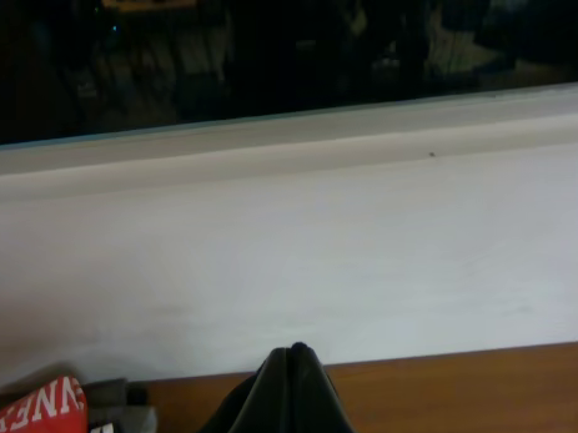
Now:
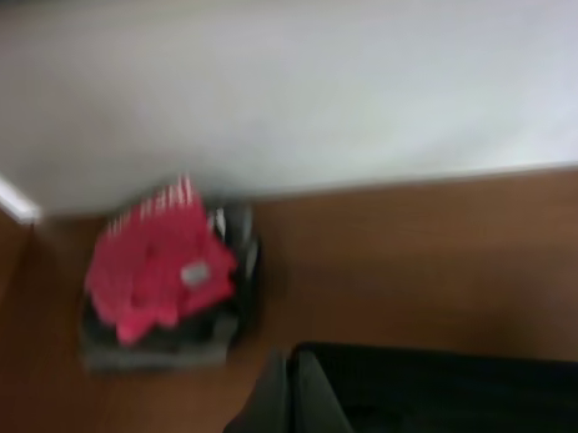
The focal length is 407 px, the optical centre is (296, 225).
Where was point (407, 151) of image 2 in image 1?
[357, 334]
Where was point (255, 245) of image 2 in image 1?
out of view
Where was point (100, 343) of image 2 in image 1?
out of view
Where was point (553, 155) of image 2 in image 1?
[530, 334]
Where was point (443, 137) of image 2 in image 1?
[399, 320]
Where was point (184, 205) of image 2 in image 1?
[57, 420]
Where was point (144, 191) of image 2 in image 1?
[26, 378]
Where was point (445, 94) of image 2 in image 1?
[396, 279]
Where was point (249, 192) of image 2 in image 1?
[164, 377]
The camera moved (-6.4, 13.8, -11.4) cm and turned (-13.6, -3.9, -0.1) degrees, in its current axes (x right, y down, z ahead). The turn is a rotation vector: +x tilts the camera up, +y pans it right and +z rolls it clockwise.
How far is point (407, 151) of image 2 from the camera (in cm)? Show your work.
Same point in image 1: (357, 334)
Lens distortion: small
With the camera's turn undone = (357, 334) rotated by (13.6, 3.9, 0.1) degrees = (383, 236)
Parallax in y = 236 - 151 = 85 px
Pixels from centre = 236 - 225 = 11 px
Depth = (focal length * move down - pixels from centre * move ahead) / parallax = (407 * 13.8 - 11 * (-11.4)) / 85 = (5616.6 - (-125.4)) / 85 = 5742 / 85 = 67.6 cm
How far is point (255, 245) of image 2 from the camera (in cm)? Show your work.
Same point in image 1: out of view, so can't triangulate
Estimated depth ~ 66.4 cm
